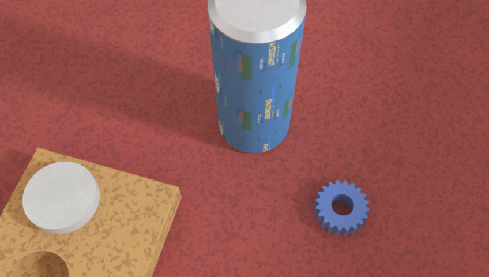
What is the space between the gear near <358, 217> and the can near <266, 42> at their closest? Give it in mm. 46
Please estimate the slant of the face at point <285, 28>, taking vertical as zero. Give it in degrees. 46
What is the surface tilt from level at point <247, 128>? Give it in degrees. 90
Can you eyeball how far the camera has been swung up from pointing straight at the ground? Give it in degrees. 28
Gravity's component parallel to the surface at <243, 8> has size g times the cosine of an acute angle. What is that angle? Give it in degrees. 90
